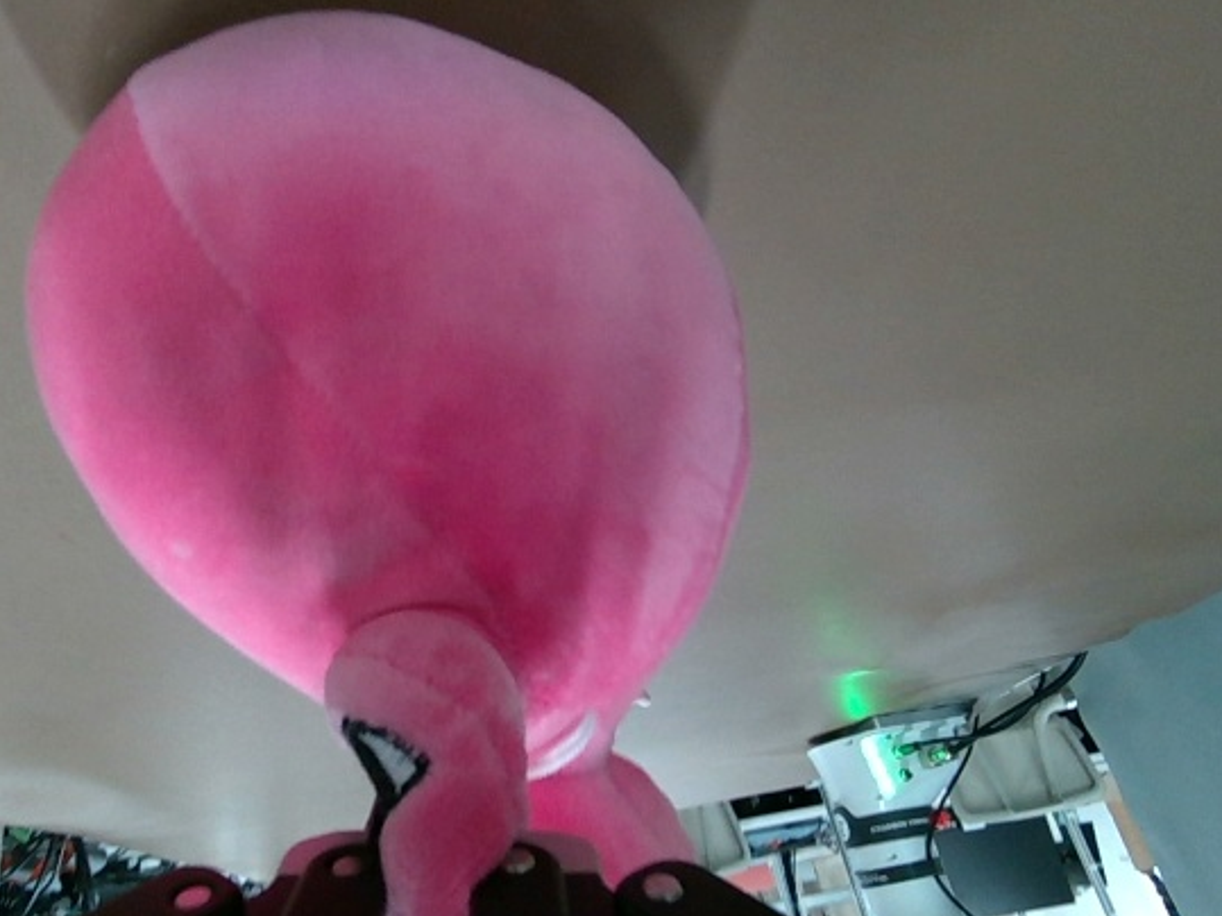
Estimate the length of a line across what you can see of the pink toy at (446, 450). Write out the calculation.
Physical size: about 12.6 cm
Opposite edges: (185, 604), (729, 286)
Size in pixels = sqrt((729 - 185)^2 + (604 - 286)^2) = 630 px
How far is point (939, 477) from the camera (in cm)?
46.4
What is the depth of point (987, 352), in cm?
35.5
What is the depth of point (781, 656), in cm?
76.3
